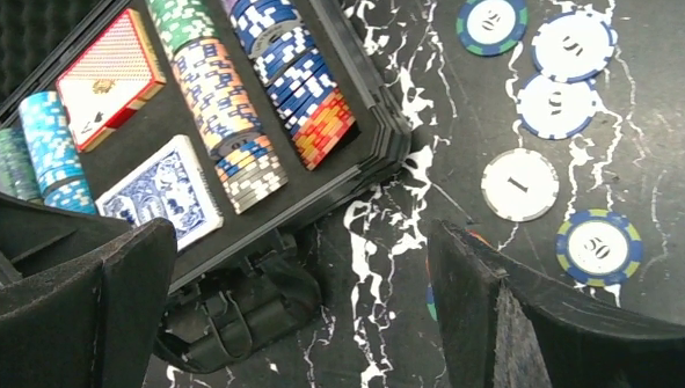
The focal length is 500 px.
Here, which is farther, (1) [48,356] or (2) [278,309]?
(2) [278,309]

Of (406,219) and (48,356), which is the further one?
(406,219)

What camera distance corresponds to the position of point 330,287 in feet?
1.099

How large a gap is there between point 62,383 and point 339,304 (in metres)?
0.254

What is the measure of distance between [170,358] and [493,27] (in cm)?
30.7

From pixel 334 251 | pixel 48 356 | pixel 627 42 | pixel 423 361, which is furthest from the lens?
pixel 334 251

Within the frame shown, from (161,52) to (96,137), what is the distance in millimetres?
79

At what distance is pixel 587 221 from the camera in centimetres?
26.7

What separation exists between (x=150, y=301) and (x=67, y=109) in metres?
0.300

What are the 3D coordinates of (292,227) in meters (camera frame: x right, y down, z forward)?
(-0.031, 0.021, 0.311)

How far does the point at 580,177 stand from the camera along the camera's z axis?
271 mm

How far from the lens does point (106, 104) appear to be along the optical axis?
348 mm

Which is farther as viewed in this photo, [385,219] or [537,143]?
[385,219]

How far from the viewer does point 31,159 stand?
37.2cm

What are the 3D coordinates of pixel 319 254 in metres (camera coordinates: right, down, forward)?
(-0.016, 0.040, 0.339)

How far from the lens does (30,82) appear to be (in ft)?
1.296

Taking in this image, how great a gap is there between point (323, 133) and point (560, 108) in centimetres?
12.9

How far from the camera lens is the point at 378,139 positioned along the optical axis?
26.5 cm

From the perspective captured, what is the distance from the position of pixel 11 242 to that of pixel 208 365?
0.508ft

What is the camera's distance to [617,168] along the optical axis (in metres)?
0.263

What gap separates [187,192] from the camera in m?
0.314

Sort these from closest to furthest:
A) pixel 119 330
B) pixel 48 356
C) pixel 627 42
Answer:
1. pixel 48 356
2. pixel 119 330
3. pixel 627 42

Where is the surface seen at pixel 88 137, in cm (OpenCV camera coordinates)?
(-18.4, -4.1, 35.5)
